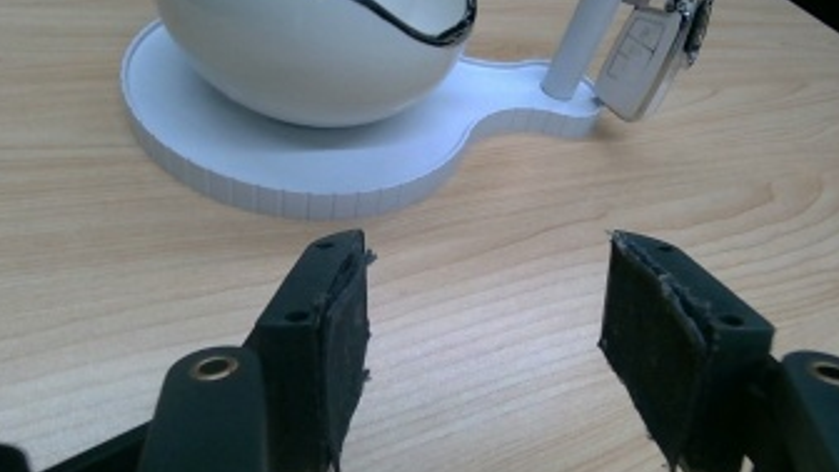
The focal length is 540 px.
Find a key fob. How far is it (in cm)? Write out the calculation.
Pixel: (645, 61)
Edge pixels: (618, 113), (675, 10)
Size in pixels = sqrt((675 - 618)**2 + (113 - 10)**2) = 118 px
True size ~ 5.9 cm
Depth = focal length * true size / size in pixels = 540 * 5.9 / 118 = 27.0 cm
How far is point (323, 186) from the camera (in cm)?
22.4
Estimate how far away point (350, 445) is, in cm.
17.1
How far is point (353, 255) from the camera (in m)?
0.095
